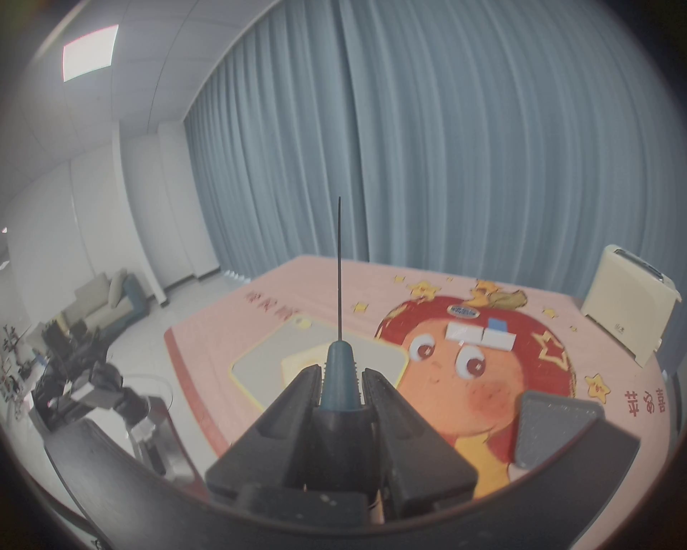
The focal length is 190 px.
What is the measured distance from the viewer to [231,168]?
1586mm

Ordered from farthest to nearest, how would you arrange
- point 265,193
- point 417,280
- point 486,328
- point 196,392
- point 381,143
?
point 265,193, point 381,143, point 417,280, point 486,328, point 196,392

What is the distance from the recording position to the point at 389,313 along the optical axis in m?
0.373

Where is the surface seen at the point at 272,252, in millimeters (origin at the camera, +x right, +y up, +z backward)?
(-725, 227, -1785)

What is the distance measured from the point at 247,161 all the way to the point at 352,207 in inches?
47.15

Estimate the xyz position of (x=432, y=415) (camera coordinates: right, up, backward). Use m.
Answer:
(0.108, -0.172, -0.181)

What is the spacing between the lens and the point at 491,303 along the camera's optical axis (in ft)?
1.122

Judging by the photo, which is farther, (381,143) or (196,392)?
(381,143)

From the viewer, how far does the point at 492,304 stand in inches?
13.31

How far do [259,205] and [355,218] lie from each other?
3.452 feet

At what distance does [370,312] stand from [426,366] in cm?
16.5

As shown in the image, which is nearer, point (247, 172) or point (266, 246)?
point (247, 172)

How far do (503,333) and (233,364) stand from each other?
1.531 ft

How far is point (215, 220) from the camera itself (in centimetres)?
231.9

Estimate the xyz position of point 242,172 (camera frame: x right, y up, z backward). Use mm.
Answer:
(-988, 990, -1515)

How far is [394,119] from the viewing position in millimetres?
709

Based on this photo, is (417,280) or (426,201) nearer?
(417,280)

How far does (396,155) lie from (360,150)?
0.677 feet

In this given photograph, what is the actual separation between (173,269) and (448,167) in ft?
13.036

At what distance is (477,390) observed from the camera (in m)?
0.192

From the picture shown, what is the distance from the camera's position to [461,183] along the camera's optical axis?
704 millimetres

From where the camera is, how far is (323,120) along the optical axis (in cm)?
89.2

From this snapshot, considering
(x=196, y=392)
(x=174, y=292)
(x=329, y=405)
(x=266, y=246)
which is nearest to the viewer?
(x=329, y=405)
